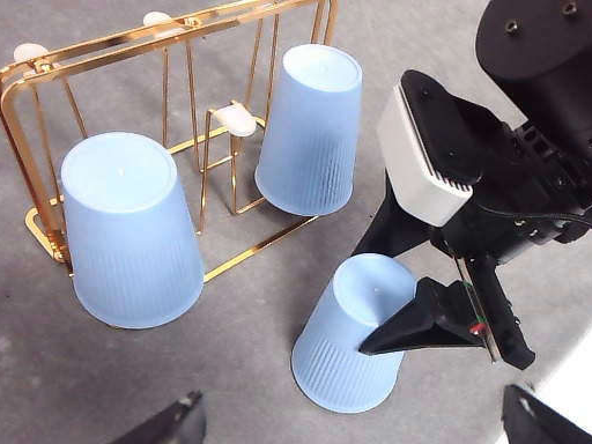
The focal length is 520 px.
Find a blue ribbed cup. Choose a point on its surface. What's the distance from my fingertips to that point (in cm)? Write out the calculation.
Where the fingertips would meet: pixel (359, 404), depth ≈ 12.3 cm
Blue ribbed cup: pixel (309, 147), depth ≈ 37.9 cm
Ahead = object depth − fingertip depth = 37.9 − 12.3 = 25.6 cm
Right of the fingertips ≈ -3.4 cm
Down from the fingertips ≈ -12.4 cm
Total distance = √(ahead² + right² + down²) = √(25.6² + (-3.4)² + (-12.4)²) = 28.6 cm
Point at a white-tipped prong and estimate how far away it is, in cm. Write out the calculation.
Position in the image: (235, 116)
Edge pixels: (224, 107), (251, 134)
Size in pixels = √((251 − 224)² + (134 − 107)²) = 38 px
Actual size ≈ 2.5 cm
Depth = focal length × actual size / size in pixels = 520 × 2.5 / 38 = 34.2 cm
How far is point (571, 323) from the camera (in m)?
0.496
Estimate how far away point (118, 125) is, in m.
0.479
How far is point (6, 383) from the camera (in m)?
0.349
